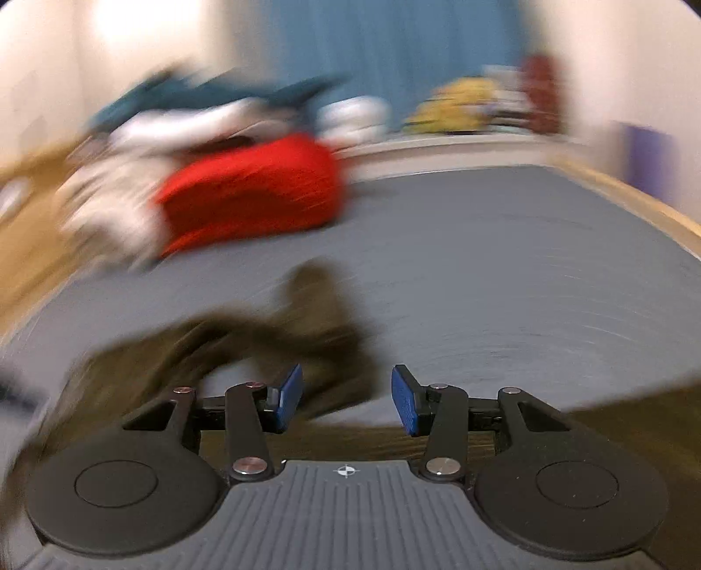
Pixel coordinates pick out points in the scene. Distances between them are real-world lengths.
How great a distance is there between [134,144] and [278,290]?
36.07 inches

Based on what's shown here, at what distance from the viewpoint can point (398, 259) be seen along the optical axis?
25.35 inches

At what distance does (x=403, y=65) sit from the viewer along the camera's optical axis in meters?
1.66

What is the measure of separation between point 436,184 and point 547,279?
734 mm

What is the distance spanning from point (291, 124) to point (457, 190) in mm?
611

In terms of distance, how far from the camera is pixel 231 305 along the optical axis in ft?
2.02

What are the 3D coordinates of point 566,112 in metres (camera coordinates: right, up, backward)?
(1.028, 0.881, -1.129)

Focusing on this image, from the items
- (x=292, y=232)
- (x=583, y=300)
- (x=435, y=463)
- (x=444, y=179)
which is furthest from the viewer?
(x=444, y=179)

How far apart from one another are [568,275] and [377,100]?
178.9cm

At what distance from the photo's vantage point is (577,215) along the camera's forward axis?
693 millimetres

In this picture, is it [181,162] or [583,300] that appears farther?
[181,162]

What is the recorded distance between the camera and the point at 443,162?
4.506 feet

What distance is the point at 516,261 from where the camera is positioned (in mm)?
557

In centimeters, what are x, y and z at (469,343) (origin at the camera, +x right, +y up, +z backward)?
(15.4, -5.9, -40.3)

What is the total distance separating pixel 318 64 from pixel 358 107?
2.395 feet

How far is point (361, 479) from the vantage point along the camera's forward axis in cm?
5.5

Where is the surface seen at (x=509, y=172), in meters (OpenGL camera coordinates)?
(0.633, 0.496, -1.133)

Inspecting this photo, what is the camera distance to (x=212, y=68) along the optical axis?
3.915ft

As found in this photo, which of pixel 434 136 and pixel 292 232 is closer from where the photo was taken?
pixel 292 232

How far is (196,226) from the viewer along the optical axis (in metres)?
1.00

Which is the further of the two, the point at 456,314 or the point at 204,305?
the point at 204,305

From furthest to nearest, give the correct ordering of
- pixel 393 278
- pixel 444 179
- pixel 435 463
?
pixel 444 179 → pixel 393 278 → pixel 435 463

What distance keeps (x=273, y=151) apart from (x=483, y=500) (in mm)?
1049
